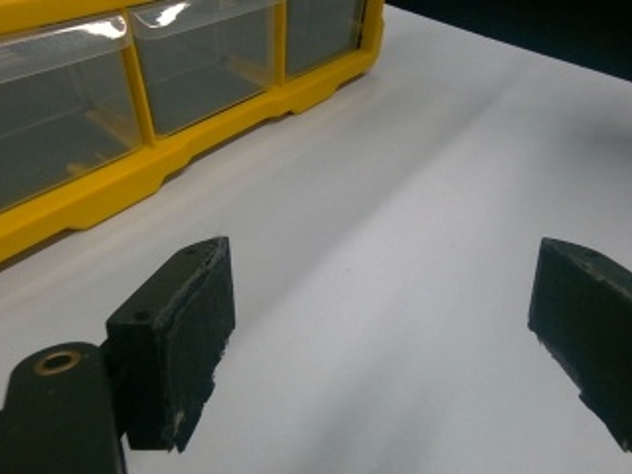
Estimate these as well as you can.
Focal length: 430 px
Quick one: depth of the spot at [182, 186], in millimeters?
294
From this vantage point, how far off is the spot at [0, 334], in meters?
0.211
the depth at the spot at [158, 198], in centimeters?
28.4
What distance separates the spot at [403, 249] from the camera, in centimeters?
26.9
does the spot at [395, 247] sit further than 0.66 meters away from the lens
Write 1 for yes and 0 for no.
0
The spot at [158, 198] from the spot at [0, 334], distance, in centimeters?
11.2
